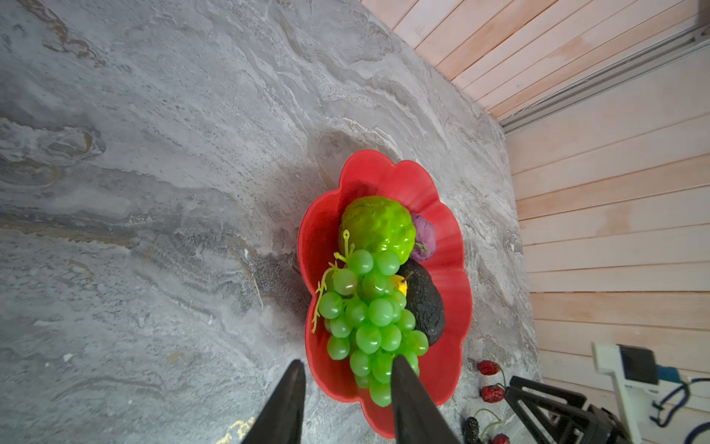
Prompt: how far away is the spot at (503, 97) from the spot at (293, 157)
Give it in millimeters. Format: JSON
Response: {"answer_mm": 636}

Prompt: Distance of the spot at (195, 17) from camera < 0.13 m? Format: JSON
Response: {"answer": false}

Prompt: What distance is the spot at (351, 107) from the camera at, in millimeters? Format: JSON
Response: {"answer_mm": 318}

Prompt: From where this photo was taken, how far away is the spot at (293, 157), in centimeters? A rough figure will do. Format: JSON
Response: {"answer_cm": 25}

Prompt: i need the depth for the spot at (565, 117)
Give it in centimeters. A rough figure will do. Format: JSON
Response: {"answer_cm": 64}

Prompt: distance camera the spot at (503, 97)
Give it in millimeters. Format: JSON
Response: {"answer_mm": 631}

